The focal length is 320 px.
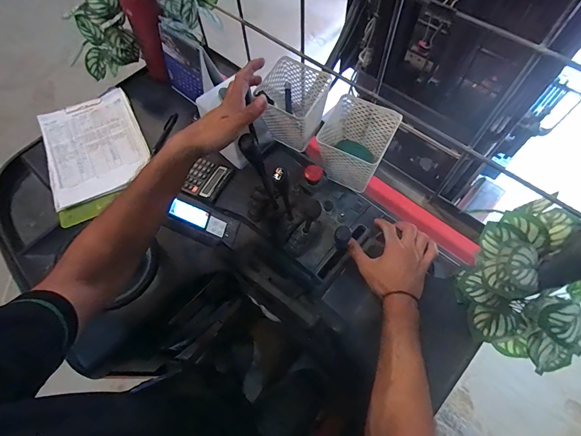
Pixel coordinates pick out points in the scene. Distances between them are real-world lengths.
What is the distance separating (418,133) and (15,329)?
1.78 meters

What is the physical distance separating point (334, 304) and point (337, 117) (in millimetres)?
351

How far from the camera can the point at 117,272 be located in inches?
16.66

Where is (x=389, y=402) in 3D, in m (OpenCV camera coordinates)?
(0.124, 0.232, 0.404)

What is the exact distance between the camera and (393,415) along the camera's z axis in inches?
15.40

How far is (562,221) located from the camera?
0.47 m

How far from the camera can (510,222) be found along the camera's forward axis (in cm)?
48.8

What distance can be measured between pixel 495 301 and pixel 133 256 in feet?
1.78

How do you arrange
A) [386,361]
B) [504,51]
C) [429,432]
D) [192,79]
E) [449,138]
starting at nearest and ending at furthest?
[429,432]
[386,361]
[192,79]
[504,51]
[449,138]

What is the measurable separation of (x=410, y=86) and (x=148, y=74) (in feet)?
4.12

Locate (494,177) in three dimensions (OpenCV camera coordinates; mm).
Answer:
(1347, -270, 2122)

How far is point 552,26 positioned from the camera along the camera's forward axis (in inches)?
41.46

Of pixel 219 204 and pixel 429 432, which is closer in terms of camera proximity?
pixel 429 432

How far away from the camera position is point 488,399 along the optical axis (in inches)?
67.37

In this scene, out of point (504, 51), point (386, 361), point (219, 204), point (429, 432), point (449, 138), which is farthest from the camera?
point (449, 138)

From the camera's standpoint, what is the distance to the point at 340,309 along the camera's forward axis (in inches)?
22.41

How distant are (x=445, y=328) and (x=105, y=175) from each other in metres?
0.79

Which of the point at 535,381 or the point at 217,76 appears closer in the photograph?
the point at 217,76

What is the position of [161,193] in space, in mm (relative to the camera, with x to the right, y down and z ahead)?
(-177, -34, 442)

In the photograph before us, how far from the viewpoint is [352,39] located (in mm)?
1685

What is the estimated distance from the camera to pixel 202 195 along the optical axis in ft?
2.42

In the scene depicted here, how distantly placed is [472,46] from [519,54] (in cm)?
19.2

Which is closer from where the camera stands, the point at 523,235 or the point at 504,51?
the point at 523,235
